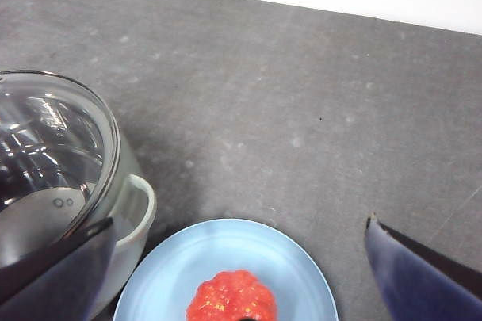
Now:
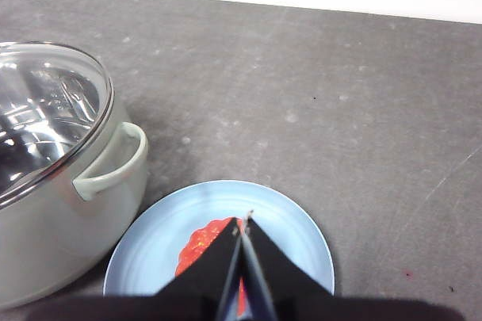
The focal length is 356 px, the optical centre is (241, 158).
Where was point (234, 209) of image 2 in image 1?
[239, 247]
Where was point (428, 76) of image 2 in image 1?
[436, 98]
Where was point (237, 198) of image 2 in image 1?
[242, 236]
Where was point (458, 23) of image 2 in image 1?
[469, 35]
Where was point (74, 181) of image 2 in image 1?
hidden
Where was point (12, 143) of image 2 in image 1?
[10, 170]
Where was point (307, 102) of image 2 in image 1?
[313, 124]
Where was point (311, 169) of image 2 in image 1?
[317, 202]
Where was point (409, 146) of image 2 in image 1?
[415, 179]
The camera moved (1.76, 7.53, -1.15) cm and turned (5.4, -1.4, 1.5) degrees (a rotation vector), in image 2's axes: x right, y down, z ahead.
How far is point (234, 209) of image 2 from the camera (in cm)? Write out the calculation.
Match in image 1: (239, 247)
Lens distortion: small
Without the rotation = (239, 247) rotated by (-5.4, 1.4, -1.5) degrees = (251, 284)
Shift in y = 284 - 209 = 75 px
Pixels from centre = 284 - 158 = 126 px
Depth = (focal length * move down - pixels from centre * move ahead) / shift = (356 * 7.53 - 126 * (-1.15)) / 75 = (2680.68 - (-144.9)) / 75 = 2825.58 / 75 = 37.7 cm
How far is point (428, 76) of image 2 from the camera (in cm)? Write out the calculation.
Match in image 1: (436, 98)
Lens distortion: small
Without the rotation = (436, 98) rotated by (-5.4, 1.4, -1.5) degrees = (444, 126)
Shift in y = 126 - 76 = 50 px
Pixels from centre = 126 - 158 = -32 px
Depth = (focal length * move down - pixels from centre * move ahead) / shift = (356 * 7.53 - (-32) * (-1.15)) / 50 = (2680.68 - 36.8) / 50 = 2643.88 / 50 = 52.9 cm
